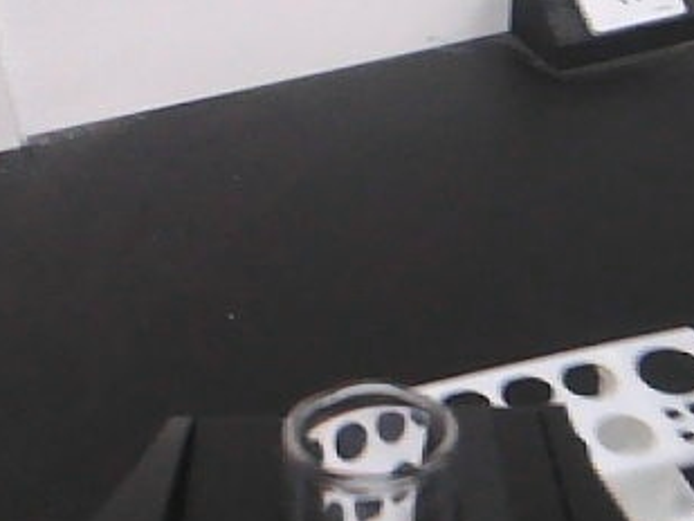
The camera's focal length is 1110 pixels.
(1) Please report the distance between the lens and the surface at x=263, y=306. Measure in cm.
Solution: Approx. 68.4 cm
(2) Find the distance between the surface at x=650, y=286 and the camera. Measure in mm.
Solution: Approx. 673 mm
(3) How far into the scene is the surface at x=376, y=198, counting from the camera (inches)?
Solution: Approx. 30.3 in
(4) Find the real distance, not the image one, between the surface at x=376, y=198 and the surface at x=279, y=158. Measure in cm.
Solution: Approx. 9.2 cm
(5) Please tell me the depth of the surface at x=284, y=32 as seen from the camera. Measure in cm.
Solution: Approx. 89.3 cm
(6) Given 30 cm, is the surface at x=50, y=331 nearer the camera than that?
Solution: No
